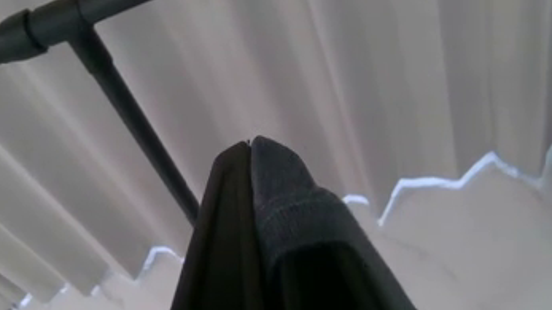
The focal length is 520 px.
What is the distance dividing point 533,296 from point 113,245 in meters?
1.107

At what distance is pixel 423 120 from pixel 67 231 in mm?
1022

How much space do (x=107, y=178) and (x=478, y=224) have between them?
984mm

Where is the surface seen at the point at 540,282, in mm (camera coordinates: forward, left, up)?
(1281, -609, -299)

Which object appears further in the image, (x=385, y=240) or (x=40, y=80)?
(x=385, y=240)

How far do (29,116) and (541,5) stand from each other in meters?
1.120

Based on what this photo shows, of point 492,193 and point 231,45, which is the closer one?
point 231,45

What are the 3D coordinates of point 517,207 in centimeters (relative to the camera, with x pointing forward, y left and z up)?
(142.5, -61.9, -13.8)

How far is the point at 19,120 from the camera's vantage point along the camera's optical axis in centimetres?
114.4

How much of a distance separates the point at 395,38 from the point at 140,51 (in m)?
0.545

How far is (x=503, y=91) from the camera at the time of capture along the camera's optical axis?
1.307 metres

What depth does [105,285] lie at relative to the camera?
1602 millimetres

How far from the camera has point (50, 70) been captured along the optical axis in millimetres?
1064

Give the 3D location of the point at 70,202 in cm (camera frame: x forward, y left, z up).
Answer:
(134.5, 55.8, -13.0)

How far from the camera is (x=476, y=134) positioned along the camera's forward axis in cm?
141.6

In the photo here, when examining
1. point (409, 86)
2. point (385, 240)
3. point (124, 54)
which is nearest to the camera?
point (124, 54)

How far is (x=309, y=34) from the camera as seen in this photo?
1.113 metres

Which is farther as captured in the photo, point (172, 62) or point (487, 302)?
point (487, 302)

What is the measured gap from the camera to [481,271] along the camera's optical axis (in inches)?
52.48

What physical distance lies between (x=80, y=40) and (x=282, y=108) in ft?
2.971

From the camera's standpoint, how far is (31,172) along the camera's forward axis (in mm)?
1228

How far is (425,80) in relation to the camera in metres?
1.255

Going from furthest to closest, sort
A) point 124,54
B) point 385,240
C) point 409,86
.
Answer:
point 385,240
point 409,86
point 124,54
